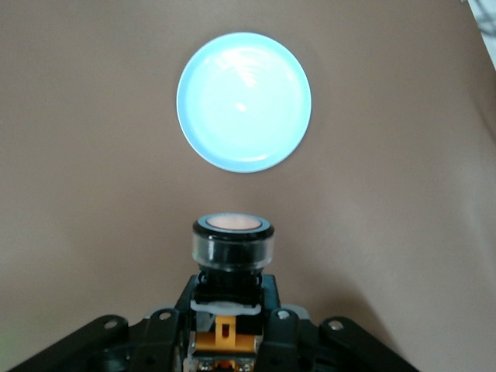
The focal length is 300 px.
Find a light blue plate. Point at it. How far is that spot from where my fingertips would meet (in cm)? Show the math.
Where the fingertips would meet: pixel (231, 302), depth ~ 16.4 cm
Light blue plate: pixel (245, 100), depth ~ 42.6 cm
Ahead = object depth - fingertip depth = 42.6 - 16.4 = 26.2 cm
Right of the fingertips ~ 0.3 cm
Down from the fingertips ~ -18.8 cm
Straight-line distance = sqrt(ahead**2 + right**2 + down**2) = sqrt(26.2**2 + 0.3**2 + (-18.8)**2) = 32.2 cm
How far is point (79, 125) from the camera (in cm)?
44.3
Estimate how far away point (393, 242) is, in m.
0.475
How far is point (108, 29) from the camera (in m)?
0.410
